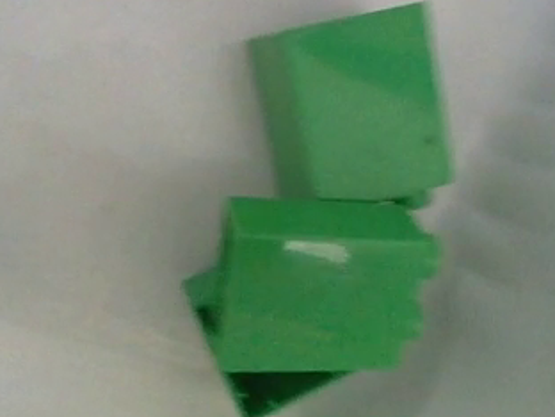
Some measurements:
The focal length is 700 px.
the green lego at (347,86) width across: 39 mm
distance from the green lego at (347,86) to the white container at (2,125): 76 mm
